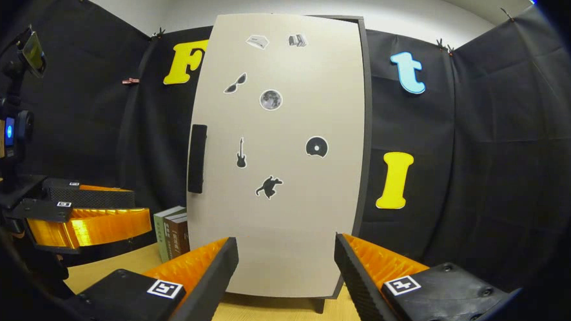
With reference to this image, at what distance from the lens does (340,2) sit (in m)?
0.878

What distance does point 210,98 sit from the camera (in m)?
0.374

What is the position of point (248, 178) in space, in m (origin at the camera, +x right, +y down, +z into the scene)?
(-0.069, 0.038, 0.380)

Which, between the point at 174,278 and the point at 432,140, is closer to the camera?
the point at 174,278

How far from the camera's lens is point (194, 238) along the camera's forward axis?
1.249 ft

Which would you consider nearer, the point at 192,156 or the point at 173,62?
the point at 192,156

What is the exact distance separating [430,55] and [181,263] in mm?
1264

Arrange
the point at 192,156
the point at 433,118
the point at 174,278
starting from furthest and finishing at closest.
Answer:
1. the point at 433,118
2. the point at 192,156
3. the point at 174,278

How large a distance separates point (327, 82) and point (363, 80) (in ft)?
0.258

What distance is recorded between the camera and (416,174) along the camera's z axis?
0.814m

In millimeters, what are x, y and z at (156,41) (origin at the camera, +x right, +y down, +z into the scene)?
(-800, -810, 887)

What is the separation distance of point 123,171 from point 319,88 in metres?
1.114

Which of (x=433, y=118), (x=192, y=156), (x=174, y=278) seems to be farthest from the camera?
(x=433, y=118)

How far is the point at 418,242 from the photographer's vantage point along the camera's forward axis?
33.03 inches

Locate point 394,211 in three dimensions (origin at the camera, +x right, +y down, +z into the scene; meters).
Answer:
(0.497, 0.276, 0.837)

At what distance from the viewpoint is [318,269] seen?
387 millimetres

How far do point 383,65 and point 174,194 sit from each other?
1.231 m

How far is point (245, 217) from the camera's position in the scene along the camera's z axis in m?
0.382

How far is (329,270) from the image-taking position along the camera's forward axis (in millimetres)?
387

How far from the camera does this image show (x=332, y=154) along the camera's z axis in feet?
1.237

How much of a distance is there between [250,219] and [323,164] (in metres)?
0.184

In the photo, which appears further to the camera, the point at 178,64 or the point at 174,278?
the point at 178,64

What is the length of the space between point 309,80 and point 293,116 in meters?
0.091
